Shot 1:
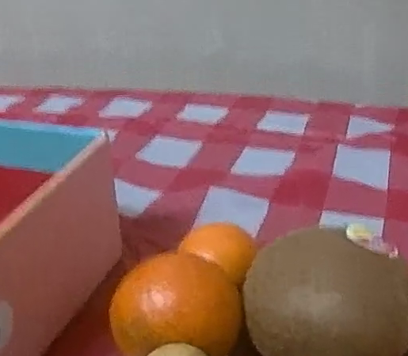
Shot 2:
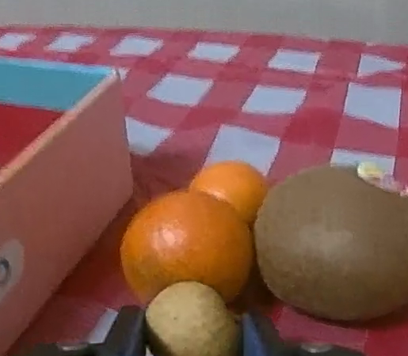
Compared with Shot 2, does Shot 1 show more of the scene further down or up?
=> up
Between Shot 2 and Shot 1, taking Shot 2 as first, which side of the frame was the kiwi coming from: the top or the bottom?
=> the top
